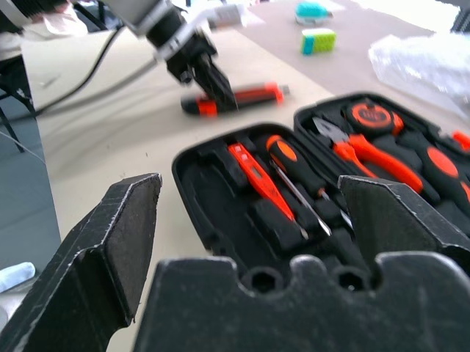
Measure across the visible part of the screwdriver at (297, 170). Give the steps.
Real span ≈ 2.3 cm
Edges: (291, 178), (306, 161)
Span in pixels = sqrt((306 - 291)^2 + (178 - 161)^2) = 23 px
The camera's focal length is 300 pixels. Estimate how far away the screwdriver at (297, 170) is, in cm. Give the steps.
Distance = focal length * real span / span in pixels = 300 * 2.3 / 23 = 30.0 cm
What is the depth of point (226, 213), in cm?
26.4
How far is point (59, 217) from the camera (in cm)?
26.9
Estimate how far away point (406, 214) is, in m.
0.067
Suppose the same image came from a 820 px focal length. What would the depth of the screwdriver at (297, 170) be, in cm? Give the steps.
Distance = focal length * real span / span in pixels = 820 * 2.3 / 23 = 82.0 cm
